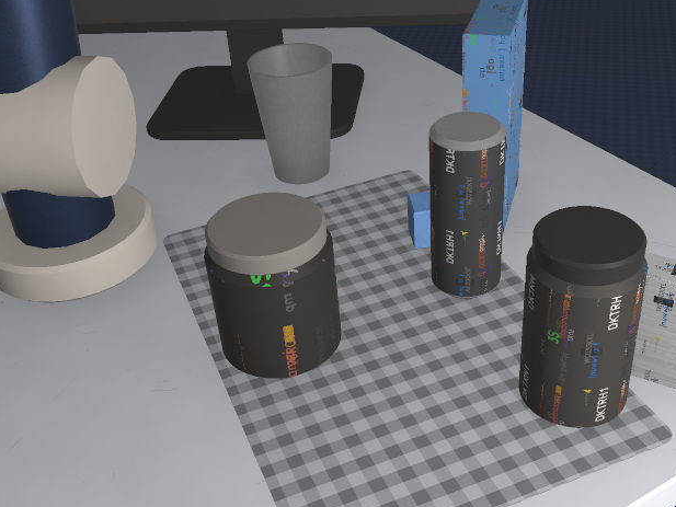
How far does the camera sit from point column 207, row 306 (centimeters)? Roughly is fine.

68 cm

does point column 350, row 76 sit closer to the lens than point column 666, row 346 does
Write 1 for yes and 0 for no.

0

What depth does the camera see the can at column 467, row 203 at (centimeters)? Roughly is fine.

61 cm

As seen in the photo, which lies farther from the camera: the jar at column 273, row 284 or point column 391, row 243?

Point column 391, row 243

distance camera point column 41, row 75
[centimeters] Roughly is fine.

63 cm

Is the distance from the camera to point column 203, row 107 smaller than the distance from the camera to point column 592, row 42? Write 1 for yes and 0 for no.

1

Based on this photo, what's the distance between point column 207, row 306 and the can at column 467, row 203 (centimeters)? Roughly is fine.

22 cm

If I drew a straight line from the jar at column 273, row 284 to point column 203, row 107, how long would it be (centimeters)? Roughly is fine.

45 cm

